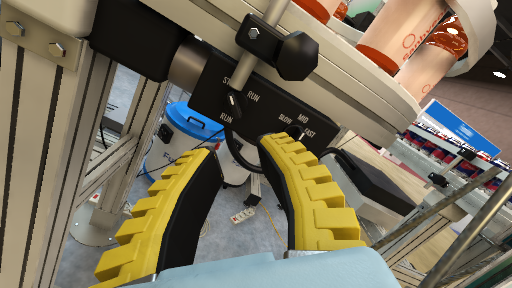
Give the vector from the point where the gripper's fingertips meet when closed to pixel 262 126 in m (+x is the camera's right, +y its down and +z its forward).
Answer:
(0.020, -0.035, 0.129)

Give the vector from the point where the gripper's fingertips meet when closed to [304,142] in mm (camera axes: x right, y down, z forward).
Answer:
(77, -14, 141)

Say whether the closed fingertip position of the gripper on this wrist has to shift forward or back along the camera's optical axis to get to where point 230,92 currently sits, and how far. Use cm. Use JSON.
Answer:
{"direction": "forward", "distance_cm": 9.3}

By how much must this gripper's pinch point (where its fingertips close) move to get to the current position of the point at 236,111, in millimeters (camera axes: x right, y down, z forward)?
(-10, -48, 90)

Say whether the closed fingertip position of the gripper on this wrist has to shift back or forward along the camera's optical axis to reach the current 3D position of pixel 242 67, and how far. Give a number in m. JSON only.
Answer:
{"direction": "forward", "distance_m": 0.070}

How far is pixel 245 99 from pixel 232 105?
0.078 ft

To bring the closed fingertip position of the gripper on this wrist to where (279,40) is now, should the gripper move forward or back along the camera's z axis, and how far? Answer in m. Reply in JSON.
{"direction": "forward", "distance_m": 0.036}

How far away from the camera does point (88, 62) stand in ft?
0.830

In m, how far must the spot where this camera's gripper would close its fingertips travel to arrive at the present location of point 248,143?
1.224

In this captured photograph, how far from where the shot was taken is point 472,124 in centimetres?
1198.1

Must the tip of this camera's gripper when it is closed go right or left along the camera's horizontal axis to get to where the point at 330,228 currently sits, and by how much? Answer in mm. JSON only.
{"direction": "right", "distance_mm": 34}

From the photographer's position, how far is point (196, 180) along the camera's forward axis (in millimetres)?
110

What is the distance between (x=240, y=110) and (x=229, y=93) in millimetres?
23

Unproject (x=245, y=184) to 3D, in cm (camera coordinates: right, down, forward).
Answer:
(-8.9, 34.4, 175.7)

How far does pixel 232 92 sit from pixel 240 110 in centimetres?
2.3

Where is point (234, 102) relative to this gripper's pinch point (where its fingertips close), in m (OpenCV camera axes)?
(-0.012, -0.057, 0.086)

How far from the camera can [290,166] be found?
0.097 metres

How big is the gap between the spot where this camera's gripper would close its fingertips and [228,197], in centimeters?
142.9

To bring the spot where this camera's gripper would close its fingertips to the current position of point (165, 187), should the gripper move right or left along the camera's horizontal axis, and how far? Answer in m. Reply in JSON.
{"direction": "left", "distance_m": 0.033}

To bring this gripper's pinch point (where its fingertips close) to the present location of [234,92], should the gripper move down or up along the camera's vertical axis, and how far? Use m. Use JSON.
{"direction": "up", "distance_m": 0.070}
